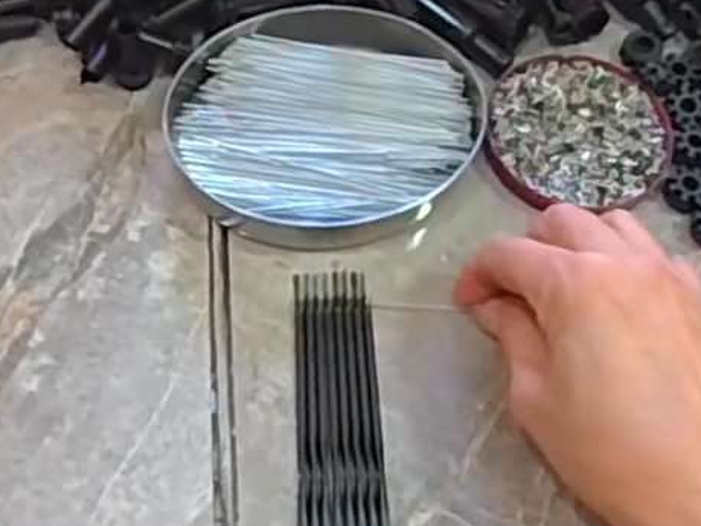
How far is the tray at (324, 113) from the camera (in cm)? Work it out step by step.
Endpoints: (161, 121), (487, 121)
Physical size: about 14.6 cm
Apparent size = 487 - 161 = 326 px
Focal length: about 940 px
Distance from the camera = focal length * physical size / apparent size = 940 * 14.6 / 326 = 42.1 cm
